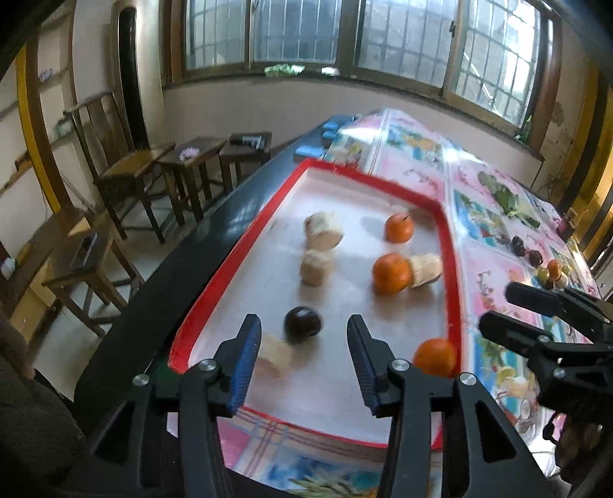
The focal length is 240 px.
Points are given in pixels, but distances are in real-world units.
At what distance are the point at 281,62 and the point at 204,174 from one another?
908 mm

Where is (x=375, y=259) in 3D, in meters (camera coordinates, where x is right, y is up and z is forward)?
(0.074, -0.001, 0.237)

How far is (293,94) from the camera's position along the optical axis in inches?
45.36

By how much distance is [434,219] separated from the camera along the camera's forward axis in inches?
11.19

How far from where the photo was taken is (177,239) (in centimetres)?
127.1

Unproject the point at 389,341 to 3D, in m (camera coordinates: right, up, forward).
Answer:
(0.071, -0.069, 0.179)

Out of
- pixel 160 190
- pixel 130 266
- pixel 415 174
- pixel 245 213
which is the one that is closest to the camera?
pixel 245 213

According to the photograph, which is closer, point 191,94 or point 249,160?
point 249,160

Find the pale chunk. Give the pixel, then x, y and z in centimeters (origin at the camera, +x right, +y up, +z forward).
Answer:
(275,356), at (-1.8, -6.2, 14.2)

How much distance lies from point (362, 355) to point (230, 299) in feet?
0.44

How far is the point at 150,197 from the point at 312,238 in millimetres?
1818

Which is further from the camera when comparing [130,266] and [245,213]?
[130,266]

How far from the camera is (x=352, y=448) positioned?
0.402 feet

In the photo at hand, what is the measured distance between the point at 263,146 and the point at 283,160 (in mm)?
808

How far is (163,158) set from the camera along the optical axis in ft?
3.39

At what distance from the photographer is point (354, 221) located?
273mm

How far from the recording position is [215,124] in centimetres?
139.0

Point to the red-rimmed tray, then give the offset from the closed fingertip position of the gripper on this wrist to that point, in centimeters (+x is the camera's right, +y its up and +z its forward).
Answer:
(213, 302), offset (-7.2, 0.0, 4.8)

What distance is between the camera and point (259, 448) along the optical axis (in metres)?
0.12
